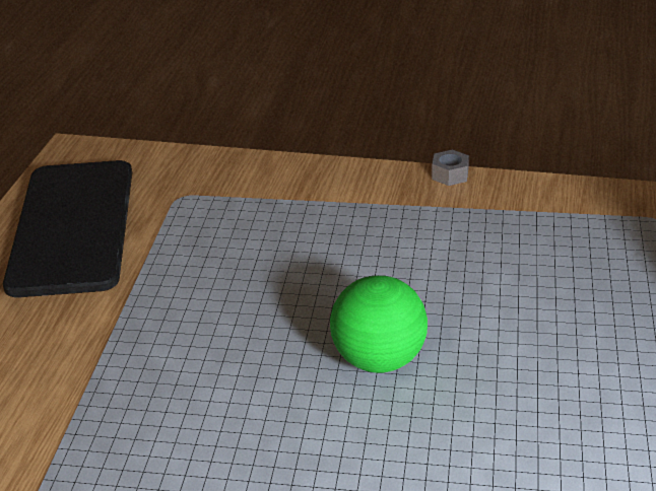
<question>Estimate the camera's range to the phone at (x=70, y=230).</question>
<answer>79 centimetres.</answer>
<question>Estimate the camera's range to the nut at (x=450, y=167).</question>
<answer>83 centimetres.</answer>
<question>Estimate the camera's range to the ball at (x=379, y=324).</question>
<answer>64 centimetres.</answer>
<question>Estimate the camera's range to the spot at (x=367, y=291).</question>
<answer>64 centimetres.</answer>
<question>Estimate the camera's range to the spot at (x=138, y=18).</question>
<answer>272 centimetres.</answer>
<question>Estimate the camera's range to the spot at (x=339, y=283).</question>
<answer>74 centimetres.</answer>
